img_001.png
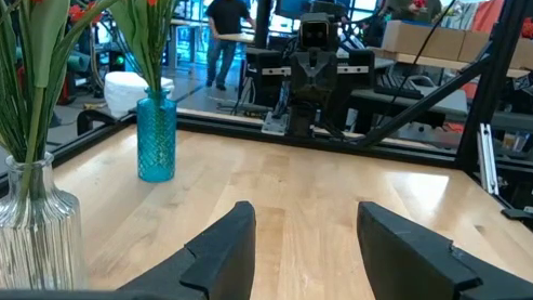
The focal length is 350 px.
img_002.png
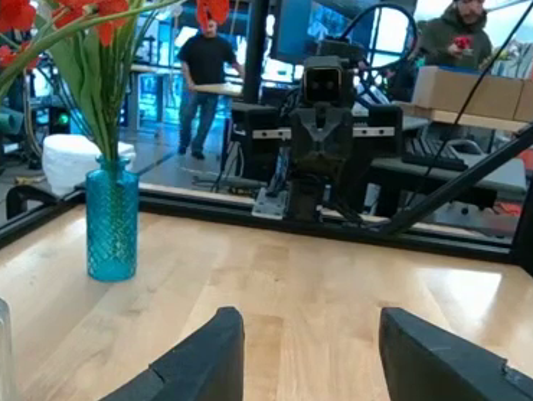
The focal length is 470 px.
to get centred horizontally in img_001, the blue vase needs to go right.
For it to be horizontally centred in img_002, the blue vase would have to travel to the right.
